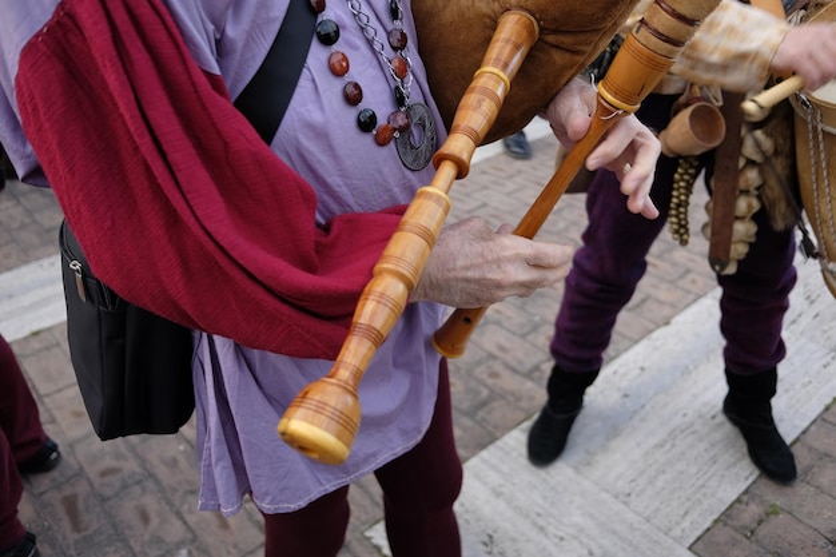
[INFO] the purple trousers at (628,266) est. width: 0.38 m
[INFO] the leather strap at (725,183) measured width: 0.04 m
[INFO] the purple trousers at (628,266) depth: 1.76 m
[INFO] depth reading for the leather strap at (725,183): 1.60 m
